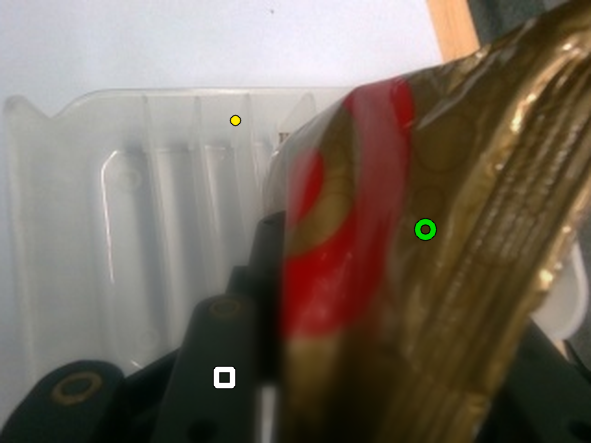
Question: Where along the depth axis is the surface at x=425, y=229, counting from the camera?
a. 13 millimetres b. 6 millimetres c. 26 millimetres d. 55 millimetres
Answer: d

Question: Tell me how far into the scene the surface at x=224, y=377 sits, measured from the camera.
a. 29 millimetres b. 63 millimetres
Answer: b

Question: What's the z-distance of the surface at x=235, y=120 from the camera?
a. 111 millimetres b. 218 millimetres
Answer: b

